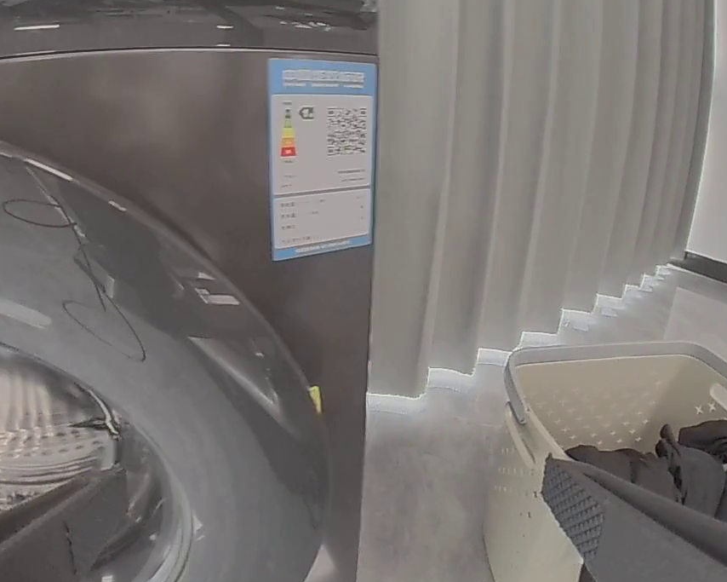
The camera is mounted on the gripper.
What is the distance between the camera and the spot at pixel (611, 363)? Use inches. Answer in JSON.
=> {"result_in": 26.1}
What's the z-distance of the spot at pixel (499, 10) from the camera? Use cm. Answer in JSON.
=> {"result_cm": 81.2}
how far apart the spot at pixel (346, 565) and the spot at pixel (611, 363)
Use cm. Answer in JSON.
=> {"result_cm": 50.7}
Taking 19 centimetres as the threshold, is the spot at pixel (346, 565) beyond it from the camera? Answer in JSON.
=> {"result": true}
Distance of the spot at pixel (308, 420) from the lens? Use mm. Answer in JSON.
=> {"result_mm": 247}
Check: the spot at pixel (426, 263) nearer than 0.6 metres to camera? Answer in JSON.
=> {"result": false}
